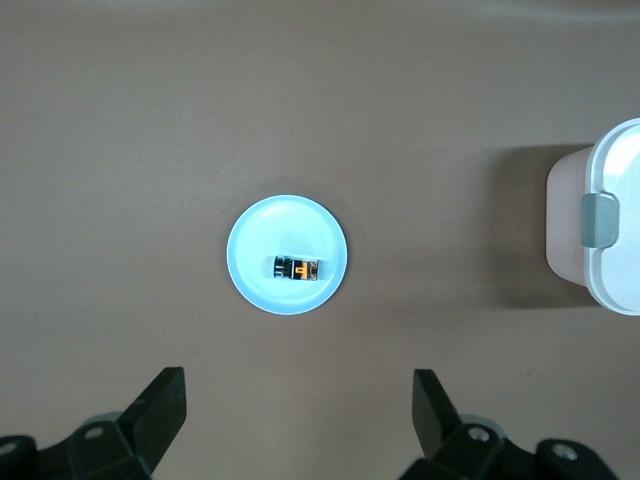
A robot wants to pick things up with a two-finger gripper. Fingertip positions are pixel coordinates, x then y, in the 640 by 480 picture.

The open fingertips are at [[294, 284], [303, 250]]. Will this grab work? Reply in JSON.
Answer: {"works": true}

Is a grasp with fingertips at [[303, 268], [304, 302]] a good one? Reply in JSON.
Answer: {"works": false, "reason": "finger_hits_object"}

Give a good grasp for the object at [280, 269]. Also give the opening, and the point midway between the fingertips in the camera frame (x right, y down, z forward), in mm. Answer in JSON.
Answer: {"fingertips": [[295, 283], [298, 251]], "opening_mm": 50, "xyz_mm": [-41, 36, 608]}

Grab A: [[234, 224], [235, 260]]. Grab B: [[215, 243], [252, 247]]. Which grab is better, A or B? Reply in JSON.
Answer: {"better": "B", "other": "too_narrow"}

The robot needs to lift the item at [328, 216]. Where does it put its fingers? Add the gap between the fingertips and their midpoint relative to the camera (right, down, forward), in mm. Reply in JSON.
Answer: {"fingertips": [[290, 288], [294, 325]], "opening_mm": 61, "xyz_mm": [-49, 100, 618]}

